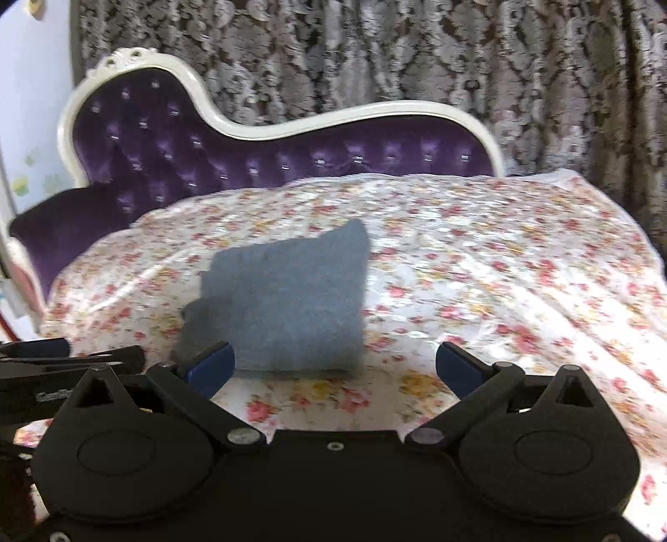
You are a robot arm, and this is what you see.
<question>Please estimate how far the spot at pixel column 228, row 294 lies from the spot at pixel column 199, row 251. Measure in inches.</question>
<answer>8.8 in</answer>
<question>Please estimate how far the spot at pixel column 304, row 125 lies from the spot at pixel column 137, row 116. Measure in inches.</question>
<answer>19.1 in</answer>
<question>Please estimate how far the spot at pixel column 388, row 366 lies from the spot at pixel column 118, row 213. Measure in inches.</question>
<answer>32.8 in</answer>
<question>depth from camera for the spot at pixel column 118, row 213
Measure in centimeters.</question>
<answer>70.2 cm</answer>
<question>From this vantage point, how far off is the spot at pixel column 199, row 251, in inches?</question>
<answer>19.7 in</answer>
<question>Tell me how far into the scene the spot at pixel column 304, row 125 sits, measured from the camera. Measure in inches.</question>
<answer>29.3 in</answer>
